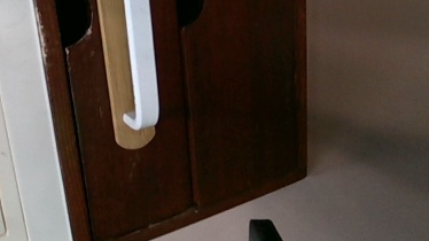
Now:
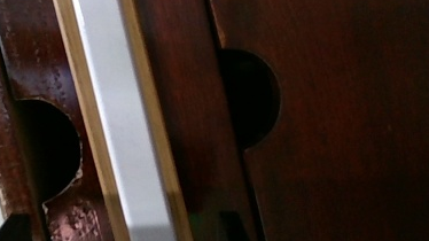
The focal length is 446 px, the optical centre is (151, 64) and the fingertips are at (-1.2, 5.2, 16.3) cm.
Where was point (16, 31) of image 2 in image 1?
out of view
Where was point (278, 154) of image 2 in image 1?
[199, 32]
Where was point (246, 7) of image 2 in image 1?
out of view
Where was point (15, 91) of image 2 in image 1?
out of view
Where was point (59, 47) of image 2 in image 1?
out of view
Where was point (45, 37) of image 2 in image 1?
out of view
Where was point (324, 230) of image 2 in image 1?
[217, 77]
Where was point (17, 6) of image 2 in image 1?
out of view
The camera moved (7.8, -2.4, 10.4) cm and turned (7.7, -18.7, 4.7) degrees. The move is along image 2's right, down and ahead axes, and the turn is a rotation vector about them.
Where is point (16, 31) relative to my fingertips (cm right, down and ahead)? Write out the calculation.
In image 1: out of view, so can't triangulate
Depth ~ 16.2 cm
Right of the camera = (x - centre x) * depth / focal length = (16 - 151) * 16.2 / 446 = -4.9 cm
Down from the camera = (y - centre y) * depth / focal length = (31 - 64) * 16.2 / 446 = -1.2 cm
Offset = (right, down, depth) - fingertips = (-4.9, -1.2, 16.2) - (-1.2, 5.2, 16.3) = (-3.7, -6.4, -0.1) cm
Between the fingers? no
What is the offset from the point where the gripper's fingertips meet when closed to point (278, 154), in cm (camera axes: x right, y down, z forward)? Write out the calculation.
In image 1: (199, 32)
Lens distortion: small
Without the rotation = (199, 32) rotated by (-7.7, 18.7, -4.7) degrees = (357, 82)
Disparity in x = 357 - 278 = 79 px
Pixels from centre = 357 - 151 = 206 px
Depth = (focal length * move right - pixels from centre * move ahead) / disparity = (446 * 7.8 - 206 * 10.4) / 79 = (3478.8 - 2142.4) / 79 = 1336.4 / 79 = 16.9 cm
Right of the camera = (x - centre x) * depth / focal length = (278 - 151) * 16.9 / 446 = 4.8 cm
Down from the camera = (y - centre y) * depth / focal length = (154 - 64) * 16.9 / 446 = 3.4 cm
Offset = (right, down, depth) - fingertips = (4.8, 3.4, 16.9) - (-1.2, 5.2, 16.3) = (6.0, -1.8, 0.6) cm
Between the fingers? no
